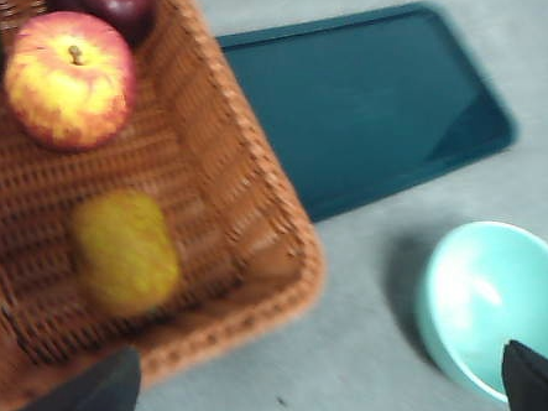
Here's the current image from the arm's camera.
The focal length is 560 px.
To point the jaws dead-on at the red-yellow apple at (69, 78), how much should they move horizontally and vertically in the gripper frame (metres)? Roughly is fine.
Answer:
To center the red-yellow apple at (69, 78) on the tool axis, the gripper moves 0.13 m left and 0.04 m up.
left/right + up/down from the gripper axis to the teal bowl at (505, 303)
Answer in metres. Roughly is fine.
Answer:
To line the gripper up with the teal bowl at (505, 303) in its own frame, it should move 0.14 m right and 0.13 m down.
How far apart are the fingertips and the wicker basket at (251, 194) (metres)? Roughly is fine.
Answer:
The distance separating the wicker basket at (251, 194) from the fingertips is 0.23 m.
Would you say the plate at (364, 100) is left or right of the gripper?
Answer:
Relative to my fingers, the plate at (364, 100) is on my right.
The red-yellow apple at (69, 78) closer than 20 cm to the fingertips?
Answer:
No.
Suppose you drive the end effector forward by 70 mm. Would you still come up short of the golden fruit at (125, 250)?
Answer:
Yes.
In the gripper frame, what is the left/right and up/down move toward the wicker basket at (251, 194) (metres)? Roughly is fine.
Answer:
Aligning the claw with the wicker basket at (251, 194) in the tool frame takes 0.05 m left and 0.03 m down.
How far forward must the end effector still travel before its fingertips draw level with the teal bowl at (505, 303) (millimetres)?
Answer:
Ignoring sideways offset, the teal bowl at (505, 303) is ahead of the fingertips along the tool axis by 274 mm.
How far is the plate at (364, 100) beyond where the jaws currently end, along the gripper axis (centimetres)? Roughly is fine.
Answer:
The approach depth from the fingertips to the plate at (364, 100) is about 36 cm.
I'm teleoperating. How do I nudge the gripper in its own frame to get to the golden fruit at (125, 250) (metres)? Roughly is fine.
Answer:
The TCP reaches the golden fruit at (125, 250) after a tool-frame translation of 0.10 m left, 0.04 m down and 0.16 m forward.
